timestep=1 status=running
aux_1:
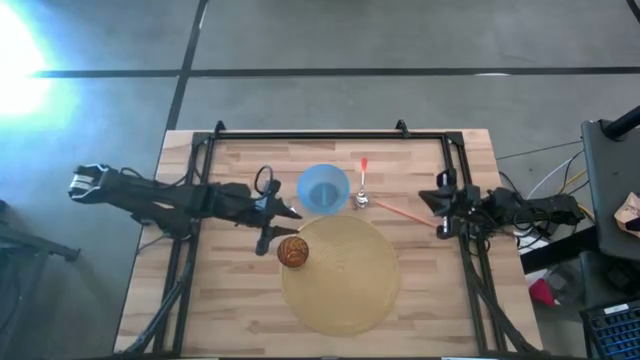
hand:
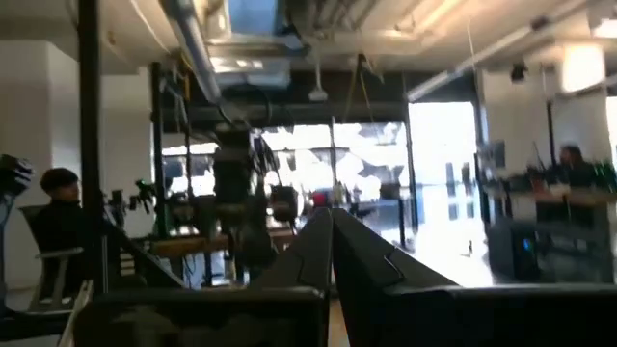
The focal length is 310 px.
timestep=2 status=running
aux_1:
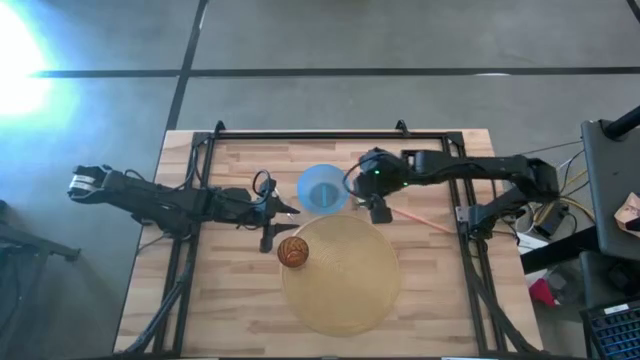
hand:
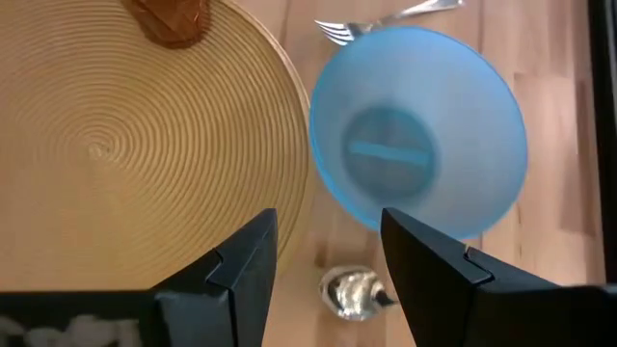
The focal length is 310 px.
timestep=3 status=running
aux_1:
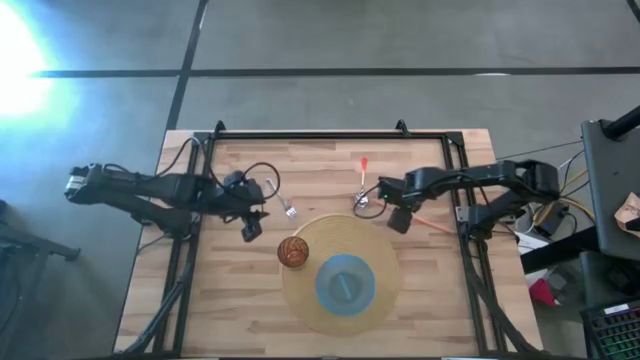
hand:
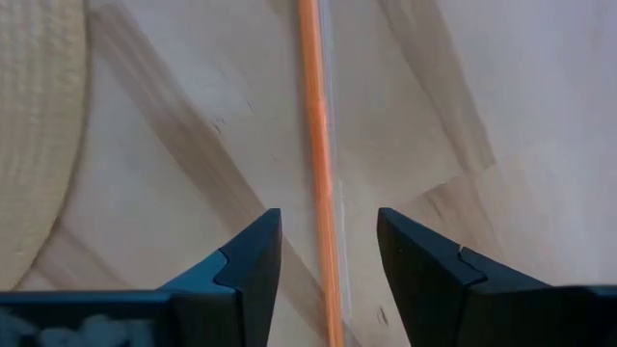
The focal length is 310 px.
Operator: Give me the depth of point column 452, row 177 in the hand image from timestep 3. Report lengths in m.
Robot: 0.14
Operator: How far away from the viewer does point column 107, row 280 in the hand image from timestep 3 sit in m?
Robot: 0.14
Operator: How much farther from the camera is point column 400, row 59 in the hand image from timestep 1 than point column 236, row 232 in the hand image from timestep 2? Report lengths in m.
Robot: 4.14
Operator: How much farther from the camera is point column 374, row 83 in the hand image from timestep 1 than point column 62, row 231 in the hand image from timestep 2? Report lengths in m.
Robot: 4.21
